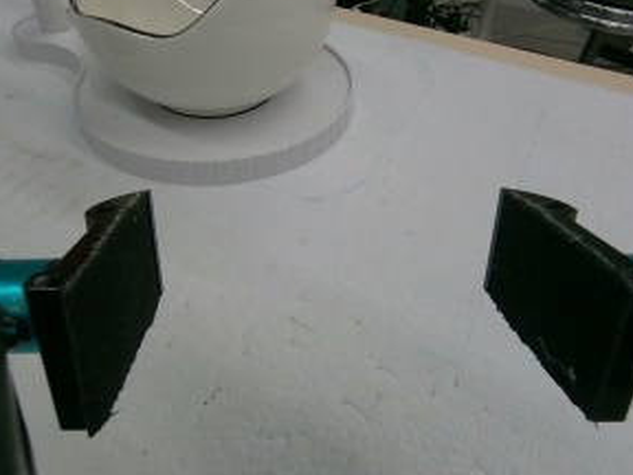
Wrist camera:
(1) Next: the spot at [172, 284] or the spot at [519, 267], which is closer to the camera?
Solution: The spot at [519, 267], I think.
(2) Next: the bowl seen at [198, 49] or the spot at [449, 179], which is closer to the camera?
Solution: The bowl seen at [198, 49], I think.
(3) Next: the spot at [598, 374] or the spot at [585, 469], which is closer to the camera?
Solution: The spot at [598, 374], I think.
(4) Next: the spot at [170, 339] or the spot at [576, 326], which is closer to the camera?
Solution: The spot at [576, 326], I think.
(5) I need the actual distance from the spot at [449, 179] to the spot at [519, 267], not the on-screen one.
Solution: Straight line: 6.2 inches.
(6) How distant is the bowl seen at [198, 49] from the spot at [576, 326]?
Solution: Looks like 7.1 inches.
